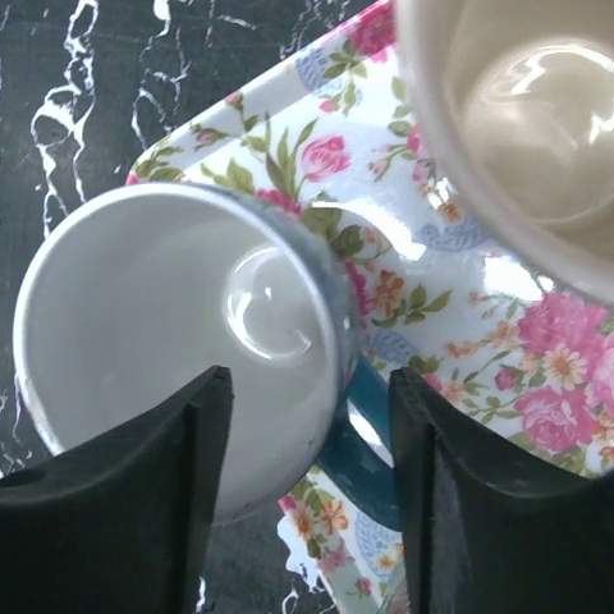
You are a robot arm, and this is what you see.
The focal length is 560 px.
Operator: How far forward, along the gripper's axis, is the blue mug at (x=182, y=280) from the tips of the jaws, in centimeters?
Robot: 4.0 cm
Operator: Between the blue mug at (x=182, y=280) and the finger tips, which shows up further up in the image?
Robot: The blue mug at (x=182, y=280)
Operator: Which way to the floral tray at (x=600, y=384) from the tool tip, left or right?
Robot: Right
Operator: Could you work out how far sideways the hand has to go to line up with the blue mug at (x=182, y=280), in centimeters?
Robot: Left: 4.1 cm
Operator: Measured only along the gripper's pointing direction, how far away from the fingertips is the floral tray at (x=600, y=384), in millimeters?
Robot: 31 mm
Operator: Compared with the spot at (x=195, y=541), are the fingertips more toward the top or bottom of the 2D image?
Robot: Top
